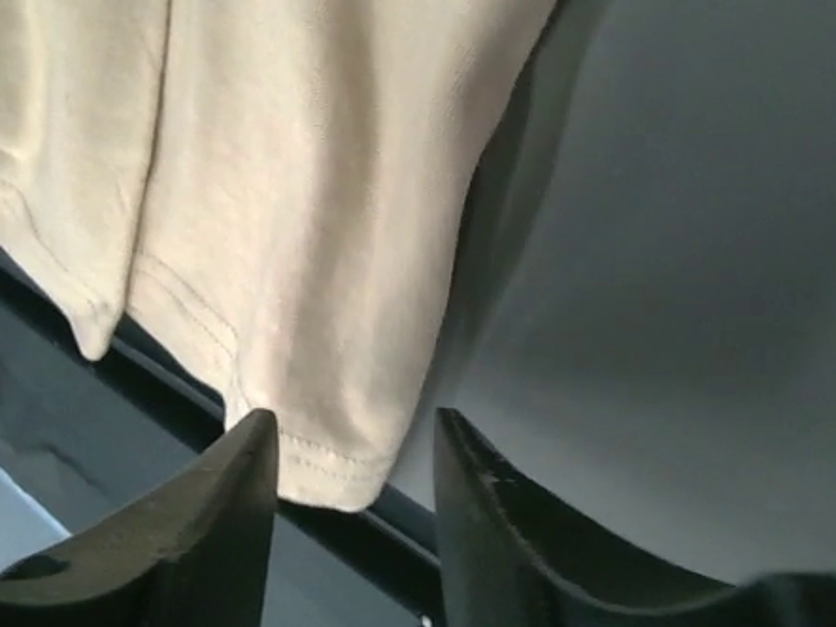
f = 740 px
> Estimate the straight-line distance from the gripper tips to the beige shirt @ (212, 87).
8.1 cm
